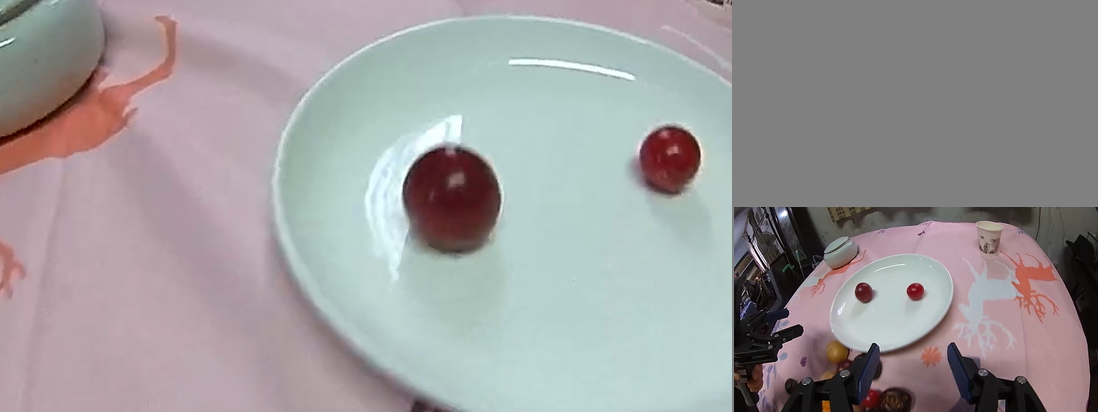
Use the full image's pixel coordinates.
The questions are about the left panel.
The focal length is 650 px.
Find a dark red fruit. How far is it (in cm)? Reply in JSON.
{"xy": [452, 196], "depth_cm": 24.7}
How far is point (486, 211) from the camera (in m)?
0.253
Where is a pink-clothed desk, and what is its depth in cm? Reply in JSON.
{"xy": [172, 370], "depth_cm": 24.5}
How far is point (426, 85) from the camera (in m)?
0.325
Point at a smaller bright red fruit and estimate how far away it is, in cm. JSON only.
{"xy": [670, 156], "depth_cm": 27.2}
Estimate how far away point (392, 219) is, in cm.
28.1
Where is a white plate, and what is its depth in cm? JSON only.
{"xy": [573, 391], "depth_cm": 22.7}
